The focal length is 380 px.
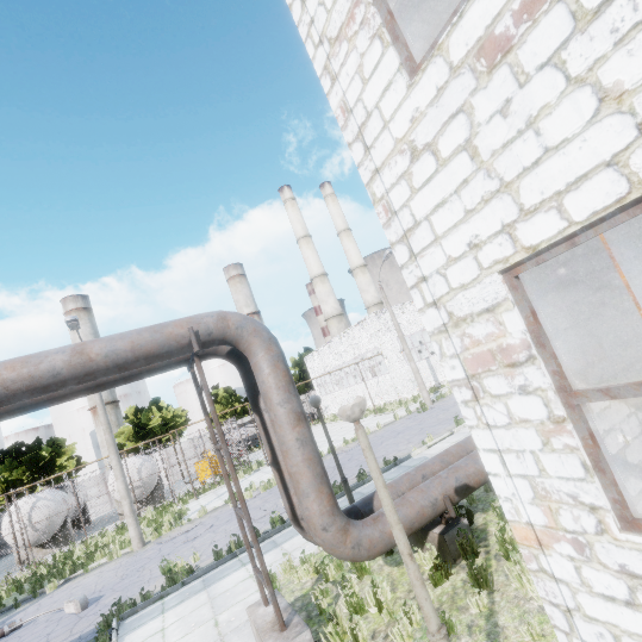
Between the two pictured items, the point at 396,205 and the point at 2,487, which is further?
the point at 2,487

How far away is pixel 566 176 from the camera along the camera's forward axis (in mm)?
2406

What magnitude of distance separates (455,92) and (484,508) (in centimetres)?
799

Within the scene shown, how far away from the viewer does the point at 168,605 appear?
971cm

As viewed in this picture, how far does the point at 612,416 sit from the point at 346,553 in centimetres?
417

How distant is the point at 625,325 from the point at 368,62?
458cm

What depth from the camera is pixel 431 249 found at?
363 centimetres

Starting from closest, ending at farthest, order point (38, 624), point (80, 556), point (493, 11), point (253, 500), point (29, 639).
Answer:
point (493, 11)
point (29, 639)
point (38, 624)
point (253, 500)
point (80, 556)

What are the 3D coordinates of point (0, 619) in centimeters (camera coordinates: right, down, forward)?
(-1170, 1098, 1482)

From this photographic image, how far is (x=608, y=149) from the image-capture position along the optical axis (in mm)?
2164

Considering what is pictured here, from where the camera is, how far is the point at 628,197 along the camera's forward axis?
2.14 metres

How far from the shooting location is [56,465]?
38897 millimetres

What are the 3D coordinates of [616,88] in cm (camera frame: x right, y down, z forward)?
(168, -132, 206)

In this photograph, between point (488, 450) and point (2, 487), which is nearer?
point (488, 450)

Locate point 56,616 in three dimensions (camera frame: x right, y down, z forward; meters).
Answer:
(-8.21, 9.24, 12.52)

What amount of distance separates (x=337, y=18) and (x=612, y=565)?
5.57m

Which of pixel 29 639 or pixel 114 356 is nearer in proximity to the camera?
pixel 114 356

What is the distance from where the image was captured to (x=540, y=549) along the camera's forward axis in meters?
3.39

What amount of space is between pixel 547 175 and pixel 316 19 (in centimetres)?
340

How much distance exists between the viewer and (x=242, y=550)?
11.3 meters

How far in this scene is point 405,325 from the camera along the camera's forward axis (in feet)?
108

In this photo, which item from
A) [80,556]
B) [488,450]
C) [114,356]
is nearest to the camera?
[488,450]

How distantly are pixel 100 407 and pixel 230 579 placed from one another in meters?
11.9
